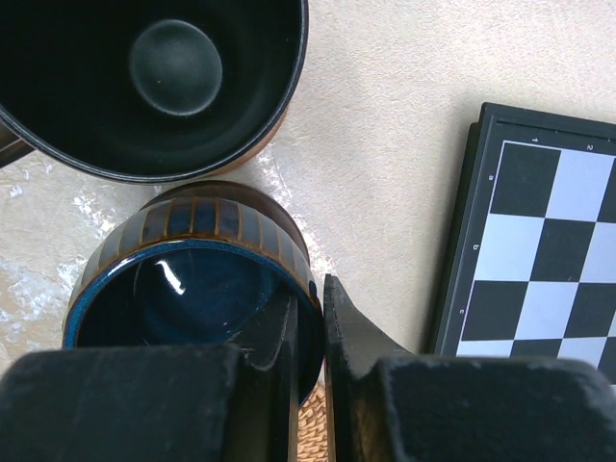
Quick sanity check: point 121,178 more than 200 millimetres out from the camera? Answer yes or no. No.
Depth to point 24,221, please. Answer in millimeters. Approximately 157 millimetres.
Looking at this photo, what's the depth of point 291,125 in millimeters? Approximately 174 millimetres.
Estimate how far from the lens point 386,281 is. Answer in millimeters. Approximately 207 millimetres.
